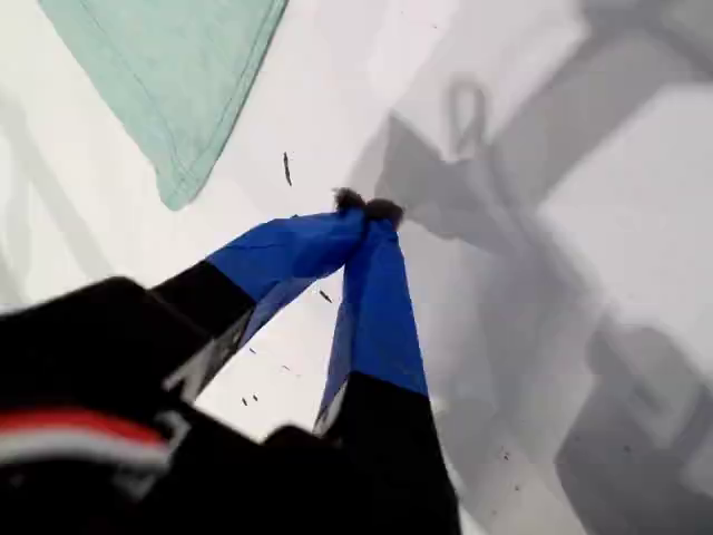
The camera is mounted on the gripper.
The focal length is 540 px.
camera depth of the spot at pixel 318,295 = 19.4 cm.
camera-to-spot at pixel 513,381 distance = 15.0 cm.
the spot at pixel 557,495 depth from viewpoint = 15.1 cm.
